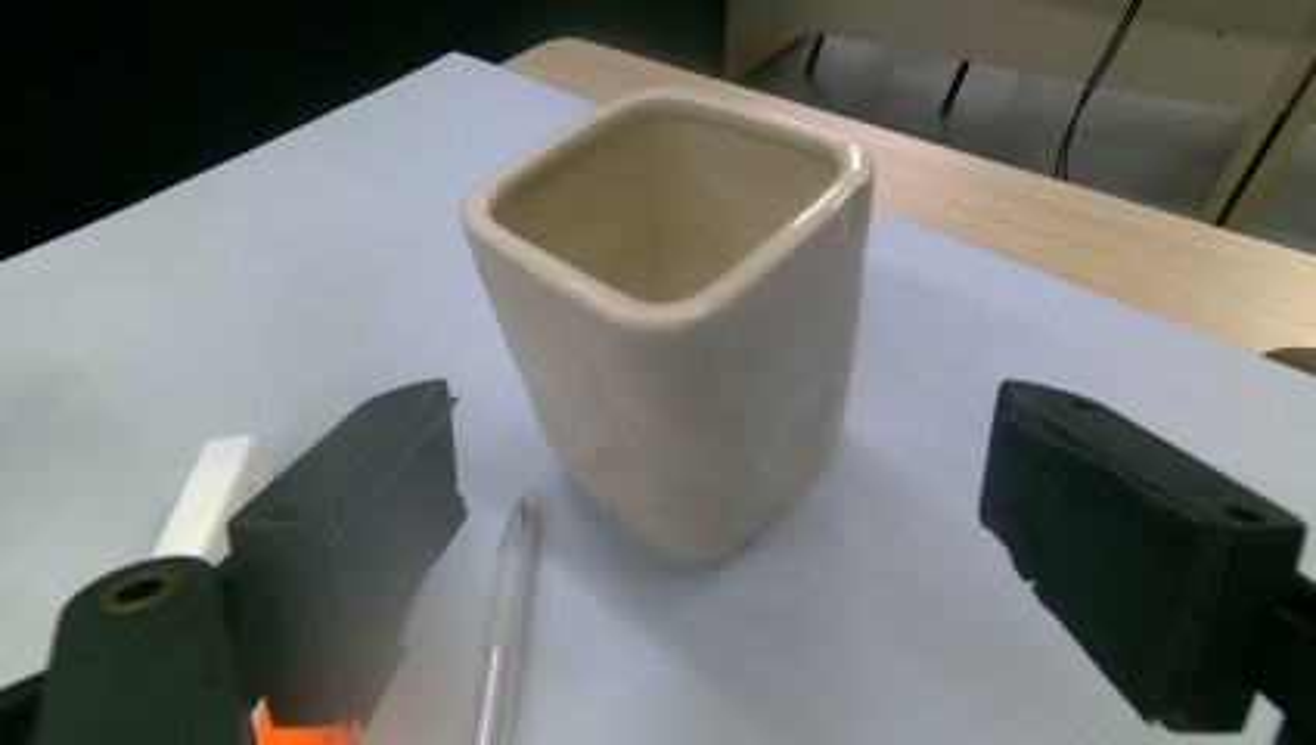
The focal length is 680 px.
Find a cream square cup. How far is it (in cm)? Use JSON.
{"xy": [684, 327], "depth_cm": 13.0}
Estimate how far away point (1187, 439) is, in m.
0.218
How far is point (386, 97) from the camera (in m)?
0.478
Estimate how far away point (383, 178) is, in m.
0.398
